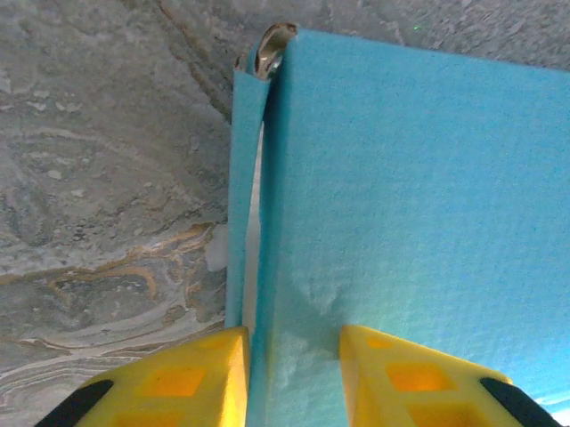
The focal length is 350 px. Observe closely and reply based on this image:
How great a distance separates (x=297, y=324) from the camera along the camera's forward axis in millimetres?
88

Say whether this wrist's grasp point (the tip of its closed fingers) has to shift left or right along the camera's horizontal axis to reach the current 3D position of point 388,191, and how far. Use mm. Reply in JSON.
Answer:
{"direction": "right", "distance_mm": 23}

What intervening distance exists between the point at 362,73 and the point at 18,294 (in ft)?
0.367

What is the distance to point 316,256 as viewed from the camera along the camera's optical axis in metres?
0.085

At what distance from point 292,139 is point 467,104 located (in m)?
0.046

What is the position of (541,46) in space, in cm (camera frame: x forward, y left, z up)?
(11.6, -8.5, 5.6)

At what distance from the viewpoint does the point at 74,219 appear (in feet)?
0.312

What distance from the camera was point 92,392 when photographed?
6.0 centimetres

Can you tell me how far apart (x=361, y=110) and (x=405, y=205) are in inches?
1.07

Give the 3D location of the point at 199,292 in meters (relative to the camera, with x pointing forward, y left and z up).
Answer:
(0.122, 0.031, -0.027)

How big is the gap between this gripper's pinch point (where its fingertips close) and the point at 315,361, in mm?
8

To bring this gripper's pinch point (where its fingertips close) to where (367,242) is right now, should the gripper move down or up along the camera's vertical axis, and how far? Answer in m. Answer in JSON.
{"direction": "up", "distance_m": 0.028}

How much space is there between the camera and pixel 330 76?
7.6 centimetres

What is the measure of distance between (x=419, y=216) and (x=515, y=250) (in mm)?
43

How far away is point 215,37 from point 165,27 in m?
0.012

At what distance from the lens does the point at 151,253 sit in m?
0.108

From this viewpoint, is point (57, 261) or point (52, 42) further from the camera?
point (57, 261)

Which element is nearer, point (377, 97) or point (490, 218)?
point (377, 97)

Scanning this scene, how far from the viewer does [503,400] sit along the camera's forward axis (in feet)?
0.183

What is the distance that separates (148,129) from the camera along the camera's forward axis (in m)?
0.090

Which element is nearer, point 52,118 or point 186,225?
point 52,118

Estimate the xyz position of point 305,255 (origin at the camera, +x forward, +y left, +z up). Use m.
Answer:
(0.084, -0.004, -0.010)

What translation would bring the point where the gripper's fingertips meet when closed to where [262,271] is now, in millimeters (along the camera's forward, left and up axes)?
(-2, 8, 20)

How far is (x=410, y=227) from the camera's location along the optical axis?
0.300 feet

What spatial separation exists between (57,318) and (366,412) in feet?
0.321
